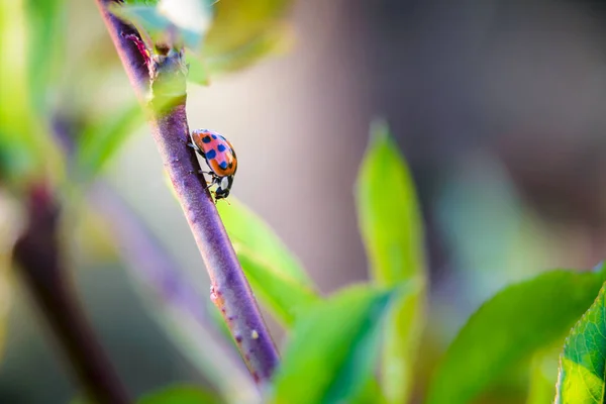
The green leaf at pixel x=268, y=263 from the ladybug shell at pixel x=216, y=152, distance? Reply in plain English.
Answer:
15mm
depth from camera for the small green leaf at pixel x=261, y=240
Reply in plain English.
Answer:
Estimated at 104mm.
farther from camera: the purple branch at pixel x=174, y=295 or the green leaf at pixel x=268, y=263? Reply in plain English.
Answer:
That's the purple branch.
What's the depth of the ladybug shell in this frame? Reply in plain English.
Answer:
Depth: 87mm.
